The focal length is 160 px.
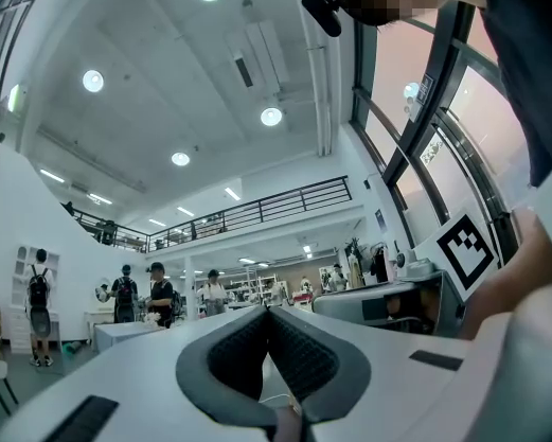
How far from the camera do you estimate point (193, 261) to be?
5861mm

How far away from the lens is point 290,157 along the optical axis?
5655 millimetres

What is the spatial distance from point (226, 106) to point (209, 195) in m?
4.702

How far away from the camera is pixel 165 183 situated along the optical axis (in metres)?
6.797

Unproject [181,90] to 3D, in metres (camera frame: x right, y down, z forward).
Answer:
(-2.737, -3.940, 3.572)

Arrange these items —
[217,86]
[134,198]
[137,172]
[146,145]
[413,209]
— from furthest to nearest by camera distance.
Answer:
[134,198], [137,172], [146,145], [217,86], [413,209]

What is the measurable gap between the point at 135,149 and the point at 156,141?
1.057 m

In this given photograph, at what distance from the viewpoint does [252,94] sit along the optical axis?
429.6 cm

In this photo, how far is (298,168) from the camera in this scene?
5.693 meters

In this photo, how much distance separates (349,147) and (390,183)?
5.240 feet

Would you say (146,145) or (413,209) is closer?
(413,209)

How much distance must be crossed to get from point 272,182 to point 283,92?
9.784 feet

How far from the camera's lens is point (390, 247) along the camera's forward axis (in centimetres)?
285.5

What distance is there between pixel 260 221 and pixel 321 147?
10.722 feet

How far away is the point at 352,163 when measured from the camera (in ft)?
14.089

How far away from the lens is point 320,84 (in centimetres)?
313.3

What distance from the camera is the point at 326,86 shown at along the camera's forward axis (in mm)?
3193

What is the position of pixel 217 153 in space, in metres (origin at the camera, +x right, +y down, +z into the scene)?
(-2.379, -2.831, 6.129)

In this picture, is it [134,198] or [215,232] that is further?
[134,198]

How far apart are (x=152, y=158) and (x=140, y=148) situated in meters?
0.641

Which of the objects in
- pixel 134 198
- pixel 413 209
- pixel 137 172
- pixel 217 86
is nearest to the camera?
pixel 413 209

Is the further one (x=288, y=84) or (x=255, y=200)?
(x=255, y=200)

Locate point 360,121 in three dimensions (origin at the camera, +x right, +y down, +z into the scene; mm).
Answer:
(2337, -2721, 3760)
